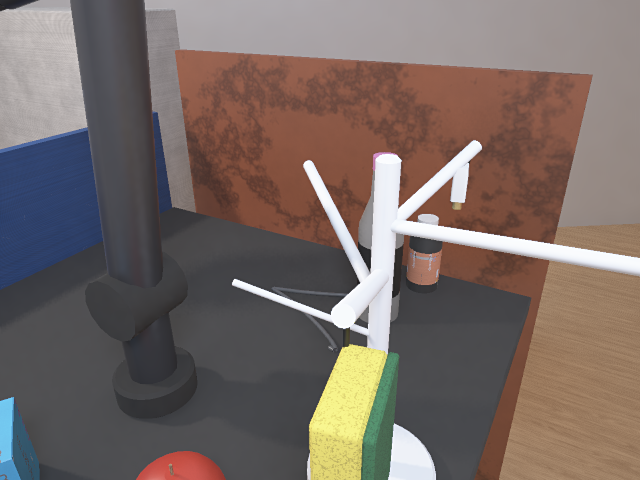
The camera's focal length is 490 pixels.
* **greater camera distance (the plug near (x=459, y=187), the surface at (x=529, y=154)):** surface at (x=529, y=154)
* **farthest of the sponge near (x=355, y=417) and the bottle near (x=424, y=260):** bottle
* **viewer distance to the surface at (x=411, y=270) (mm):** 744
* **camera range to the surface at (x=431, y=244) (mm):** 714
